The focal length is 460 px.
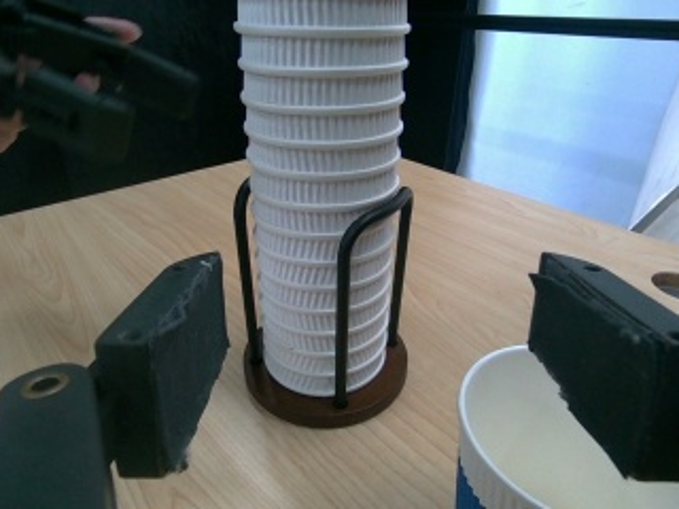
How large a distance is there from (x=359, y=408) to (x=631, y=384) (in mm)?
208

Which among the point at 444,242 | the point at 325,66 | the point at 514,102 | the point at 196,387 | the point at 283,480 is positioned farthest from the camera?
the point at 514,102

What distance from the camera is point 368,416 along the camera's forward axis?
0.27 meters

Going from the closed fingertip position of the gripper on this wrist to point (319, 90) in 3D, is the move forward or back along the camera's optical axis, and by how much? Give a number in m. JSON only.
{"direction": "forward", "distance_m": 0.079}

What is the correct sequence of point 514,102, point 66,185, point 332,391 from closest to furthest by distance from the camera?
1. point 332,391
2. point 66,185
3. point 514,102

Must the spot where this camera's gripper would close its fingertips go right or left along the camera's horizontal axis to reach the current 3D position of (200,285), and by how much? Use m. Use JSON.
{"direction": "left", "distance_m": 0.034}

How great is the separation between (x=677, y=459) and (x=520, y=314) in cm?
30.7

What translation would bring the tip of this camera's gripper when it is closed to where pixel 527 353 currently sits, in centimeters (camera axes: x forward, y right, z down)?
(7.3, 6.7, 3.3)

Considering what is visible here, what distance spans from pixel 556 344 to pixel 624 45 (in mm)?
1810

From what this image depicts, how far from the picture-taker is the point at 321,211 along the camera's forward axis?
0.21 meters

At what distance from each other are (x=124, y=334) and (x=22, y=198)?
4.354ft

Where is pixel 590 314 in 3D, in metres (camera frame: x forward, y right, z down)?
(0.080, 0.044, 0.010)

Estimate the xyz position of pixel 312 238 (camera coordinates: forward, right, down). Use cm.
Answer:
(21.7, -1.2, -0.7)

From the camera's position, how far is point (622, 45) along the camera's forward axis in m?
1.50

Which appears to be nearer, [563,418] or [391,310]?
[563,418]

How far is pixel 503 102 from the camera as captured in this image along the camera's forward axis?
1.87 metres

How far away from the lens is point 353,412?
0.26m

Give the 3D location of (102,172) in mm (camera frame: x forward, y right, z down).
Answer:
(1244, -641, -222)

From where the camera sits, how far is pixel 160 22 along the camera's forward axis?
119.2 cm

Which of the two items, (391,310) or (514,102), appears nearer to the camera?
(391,310)

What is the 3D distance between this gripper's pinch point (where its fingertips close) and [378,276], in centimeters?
13.4

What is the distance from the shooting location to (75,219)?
20.07 inches

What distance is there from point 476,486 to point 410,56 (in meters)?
1.58

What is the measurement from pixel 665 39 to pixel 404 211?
3.580 feet

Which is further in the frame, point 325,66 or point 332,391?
point 332,391

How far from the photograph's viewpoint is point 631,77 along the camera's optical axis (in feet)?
4.98

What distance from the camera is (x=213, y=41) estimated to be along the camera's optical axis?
1302mm
